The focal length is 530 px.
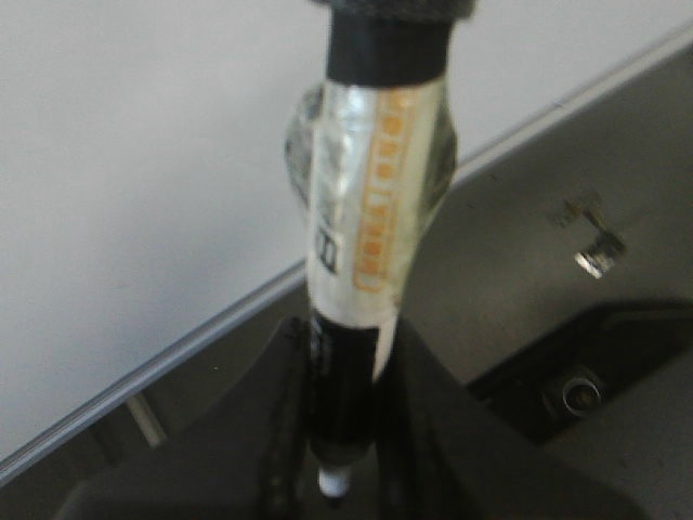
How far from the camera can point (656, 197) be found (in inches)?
38.51

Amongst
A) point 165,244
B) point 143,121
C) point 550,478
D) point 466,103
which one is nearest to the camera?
point 550,478

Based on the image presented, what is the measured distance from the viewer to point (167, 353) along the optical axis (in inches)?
12.44

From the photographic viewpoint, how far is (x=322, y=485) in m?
0.118

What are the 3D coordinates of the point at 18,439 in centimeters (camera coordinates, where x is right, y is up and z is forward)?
(-19.0, -11.8, 30.9)

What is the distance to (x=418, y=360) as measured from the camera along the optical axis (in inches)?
3.79

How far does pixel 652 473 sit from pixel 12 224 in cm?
65.4

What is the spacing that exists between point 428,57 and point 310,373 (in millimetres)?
61

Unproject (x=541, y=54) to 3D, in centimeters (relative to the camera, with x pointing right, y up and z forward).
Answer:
(10.3, 9.6, 28.4)

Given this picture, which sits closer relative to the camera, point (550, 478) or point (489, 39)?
point (550, 478)

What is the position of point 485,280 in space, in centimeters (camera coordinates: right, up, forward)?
(25.6, -8.2, 98.3)

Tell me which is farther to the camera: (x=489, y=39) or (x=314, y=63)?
(x=489, y=39)

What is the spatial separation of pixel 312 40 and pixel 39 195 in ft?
0.419

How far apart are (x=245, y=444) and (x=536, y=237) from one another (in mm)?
987

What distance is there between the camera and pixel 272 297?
1.050 ft

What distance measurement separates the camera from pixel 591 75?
0.312 m

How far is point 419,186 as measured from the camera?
73mm

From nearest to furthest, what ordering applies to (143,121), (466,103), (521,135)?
(143,121) < (466,103) < (521,135)

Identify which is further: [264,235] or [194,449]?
[264,235]

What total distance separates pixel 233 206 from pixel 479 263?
30.98 inches

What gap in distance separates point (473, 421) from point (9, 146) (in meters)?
0.198

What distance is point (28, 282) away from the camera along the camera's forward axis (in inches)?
9.50

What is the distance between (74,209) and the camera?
0.227 metres
